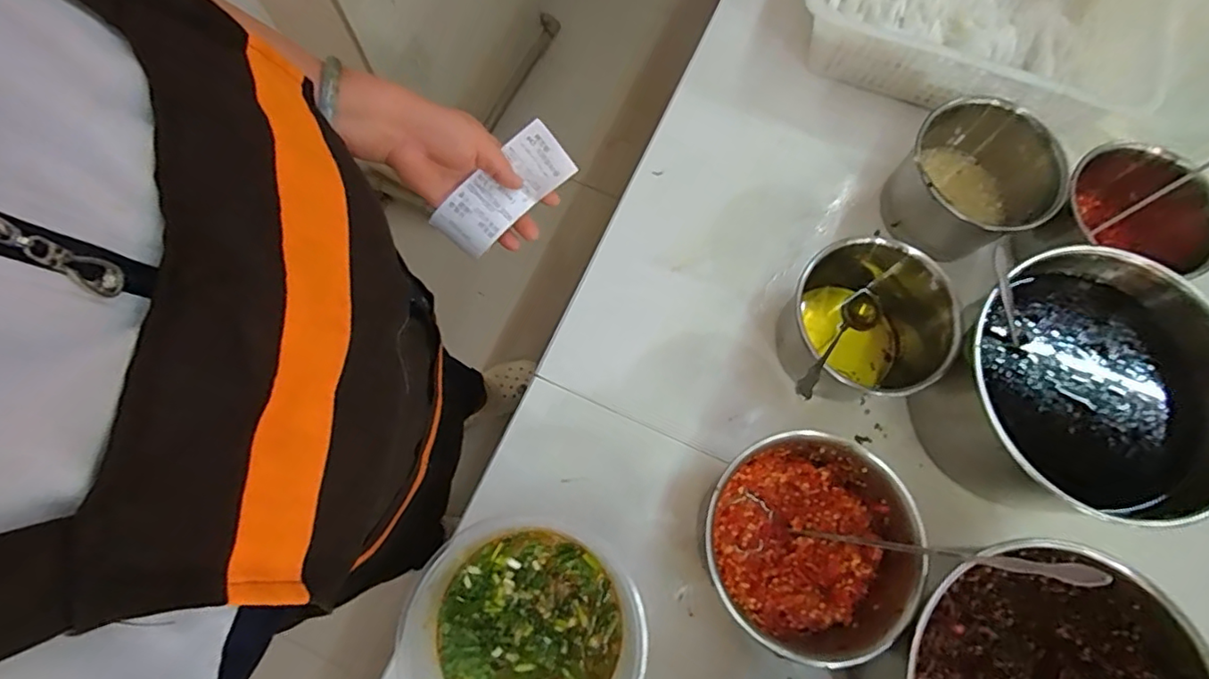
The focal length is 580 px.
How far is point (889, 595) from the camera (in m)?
0.41
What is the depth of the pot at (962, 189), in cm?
56.4
